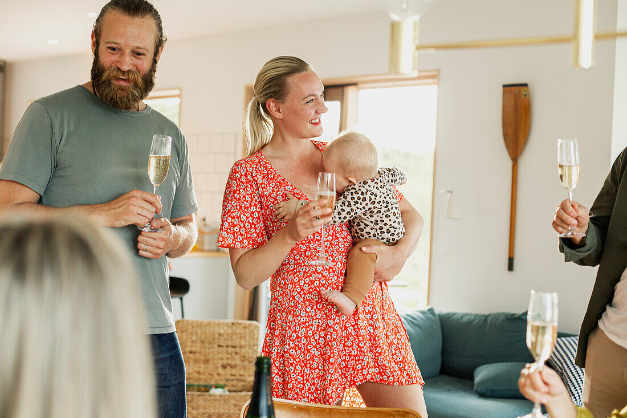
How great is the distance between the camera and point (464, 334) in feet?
13.5

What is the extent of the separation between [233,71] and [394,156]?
6.11ft

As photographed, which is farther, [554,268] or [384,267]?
[554,268]

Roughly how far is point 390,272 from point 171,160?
76 cm

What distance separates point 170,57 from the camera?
246 inches

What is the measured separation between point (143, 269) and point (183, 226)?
22 centimetres

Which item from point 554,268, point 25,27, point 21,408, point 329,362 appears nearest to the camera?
point 21,408

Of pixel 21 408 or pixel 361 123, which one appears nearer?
pixel 21 408

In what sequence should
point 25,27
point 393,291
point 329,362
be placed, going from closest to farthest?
point 329,362 < point 393,291 < point 25,27

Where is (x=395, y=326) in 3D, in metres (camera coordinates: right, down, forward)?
(0.24, 0.35, 1.77)

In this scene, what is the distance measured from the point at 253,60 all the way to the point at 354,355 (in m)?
4.48

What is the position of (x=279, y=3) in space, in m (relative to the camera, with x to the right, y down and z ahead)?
(-0.28, -1.69, 4.94)

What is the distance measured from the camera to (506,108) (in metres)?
4.34

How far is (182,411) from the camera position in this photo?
1.83 m

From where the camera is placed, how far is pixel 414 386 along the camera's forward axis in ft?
5.59

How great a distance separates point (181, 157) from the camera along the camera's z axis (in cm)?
193

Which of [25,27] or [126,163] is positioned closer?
[126,163]

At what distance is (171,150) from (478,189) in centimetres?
309

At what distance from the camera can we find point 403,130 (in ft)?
16.4

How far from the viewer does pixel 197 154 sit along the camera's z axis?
6066 millimetres

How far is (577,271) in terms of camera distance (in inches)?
160

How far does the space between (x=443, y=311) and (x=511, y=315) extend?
22.8 inches

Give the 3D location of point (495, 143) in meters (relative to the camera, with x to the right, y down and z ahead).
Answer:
(1.34, -0.48, 4.43)
